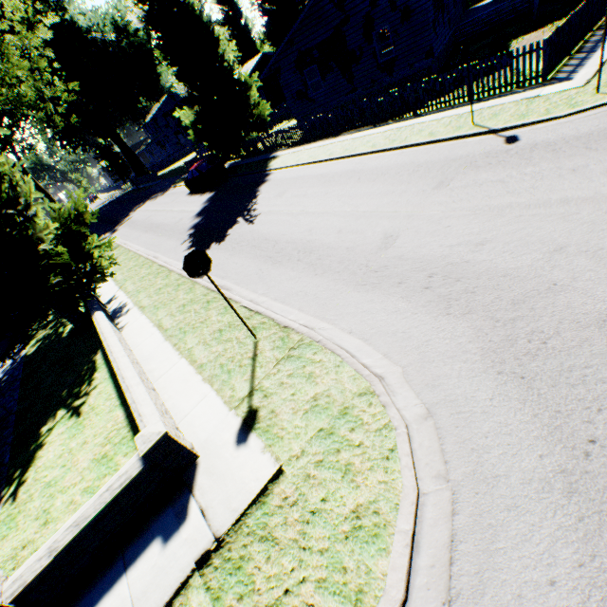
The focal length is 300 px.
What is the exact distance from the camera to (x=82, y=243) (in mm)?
12648

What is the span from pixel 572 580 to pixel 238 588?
3.22 meters

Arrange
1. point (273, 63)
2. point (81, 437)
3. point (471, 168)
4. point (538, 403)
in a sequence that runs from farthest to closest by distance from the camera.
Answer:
point (273, 63) → point (471, 168) → point (81, 437) → point (538, 403)

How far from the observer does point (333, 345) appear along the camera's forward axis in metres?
5.51

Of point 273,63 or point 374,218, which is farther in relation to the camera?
point 273,63

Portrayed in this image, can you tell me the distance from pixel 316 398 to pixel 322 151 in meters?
15.1

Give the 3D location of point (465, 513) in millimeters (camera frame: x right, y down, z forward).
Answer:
(1660, 2156, 3115)

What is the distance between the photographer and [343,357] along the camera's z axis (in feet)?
17.1

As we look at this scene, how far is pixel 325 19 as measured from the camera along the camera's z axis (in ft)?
60.9

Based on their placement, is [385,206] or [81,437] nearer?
[81,437]

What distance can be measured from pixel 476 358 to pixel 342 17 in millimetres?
22666

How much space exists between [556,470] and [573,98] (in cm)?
1062

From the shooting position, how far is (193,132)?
2311 cm

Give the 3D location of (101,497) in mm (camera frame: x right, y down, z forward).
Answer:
(-2820, 2714, 4246)

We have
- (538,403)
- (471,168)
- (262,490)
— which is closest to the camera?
(538,403)

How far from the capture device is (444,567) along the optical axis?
289cm

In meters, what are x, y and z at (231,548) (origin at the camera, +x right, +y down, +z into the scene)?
(-0.88, 3.02, 3.74)

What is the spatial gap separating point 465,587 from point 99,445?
6879 mm

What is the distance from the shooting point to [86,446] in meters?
6.58

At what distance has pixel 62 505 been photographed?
562cm

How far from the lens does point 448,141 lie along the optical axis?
10.4 m

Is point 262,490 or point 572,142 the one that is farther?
point 572,142

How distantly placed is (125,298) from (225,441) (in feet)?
32.3
